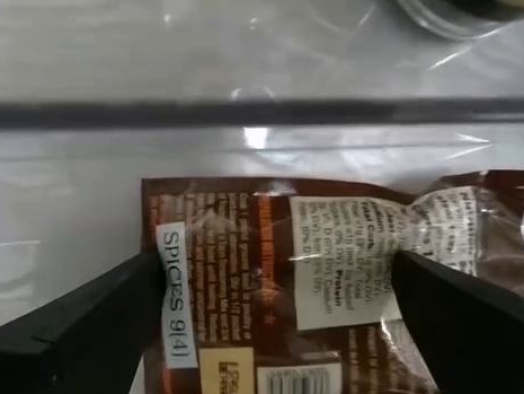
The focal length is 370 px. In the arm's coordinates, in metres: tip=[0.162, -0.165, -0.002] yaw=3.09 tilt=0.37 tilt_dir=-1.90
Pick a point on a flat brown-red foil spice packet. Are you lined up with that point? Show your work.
Flat brown-red foil spice packet: pixel (328, 282)
Spot straight below the gripper: (276, 267)
Error right in the image ≈ 0.015 m
Error up in the image ≈ -0.004 m
Image right, in the arm's axes = (cos(yaw), sin(yaw)) = (cos(3.09), sin(3.09)) = (-0.999, 0.052)
Image up, in the arm's axes = (-sin(yaw), cos(yaw)) = (-0.052, -0.999)
Move = error right · image right + error up · image up = 0.015 · (-0.999, 0.052) + (-0.004) · (-0.052, -0.999) = (-0.015, 0.005) m
New position = tip + move = (0.162, -0.165) + (-0.015, 0.005) = (0.147, -0.160) m
Distance to move = √((-0.015)² + 0.005²) = 0.016 m
Lined up (within 0.02 m)? 0.016 < 0.02, so yes
